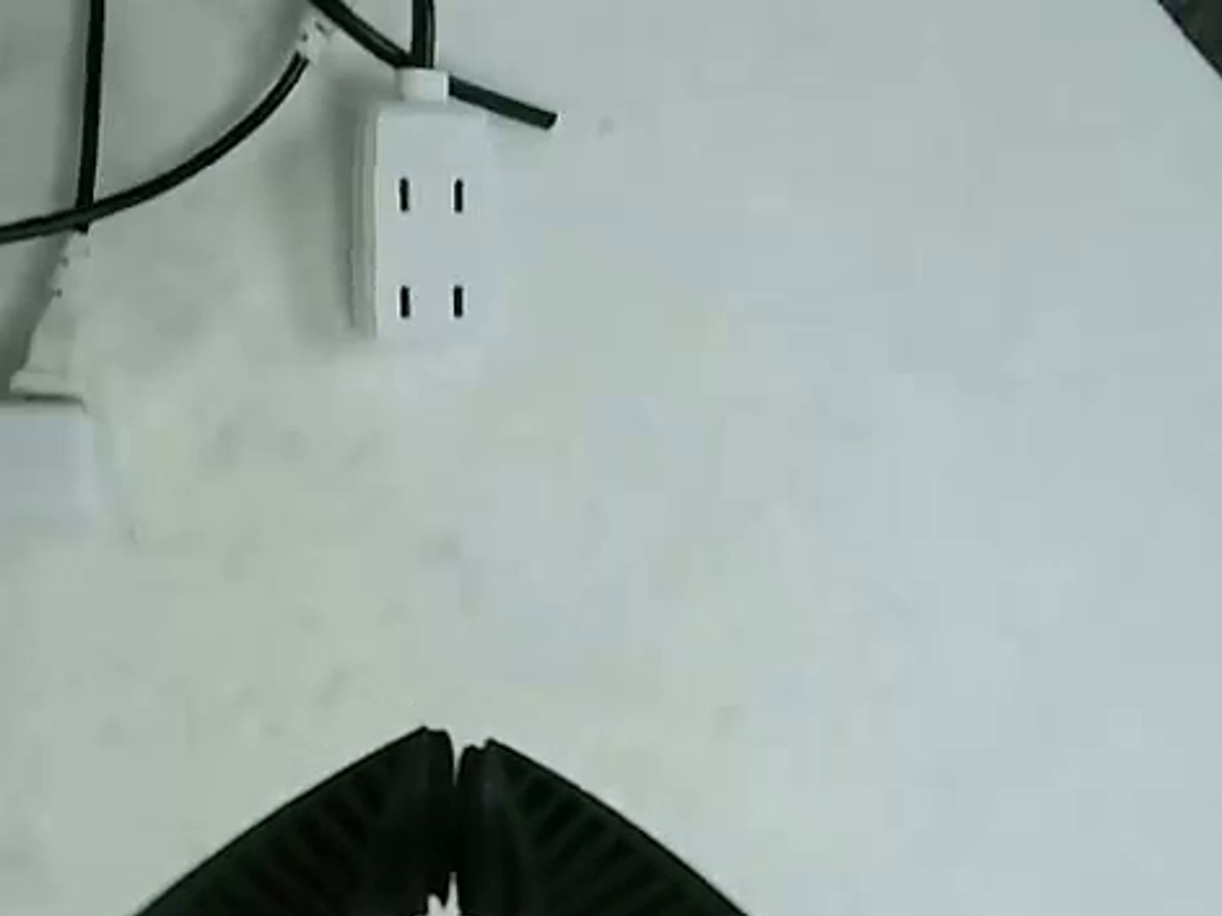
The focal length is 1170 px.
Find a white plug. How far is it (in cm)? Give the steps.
Location: (426, 258)
Endpoints: (426, 71), (426, 343)
Apparent span = 343 − 71 = 272 px
True span ≈ 6.4 cm
Depth = focal length × true span / apparent span = 1170 × 6.4 / 272 = 27.5 cm
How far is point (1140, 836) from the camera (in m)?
0.336
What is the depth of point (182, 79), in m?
0.274
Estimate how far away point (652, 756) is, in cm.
30.0
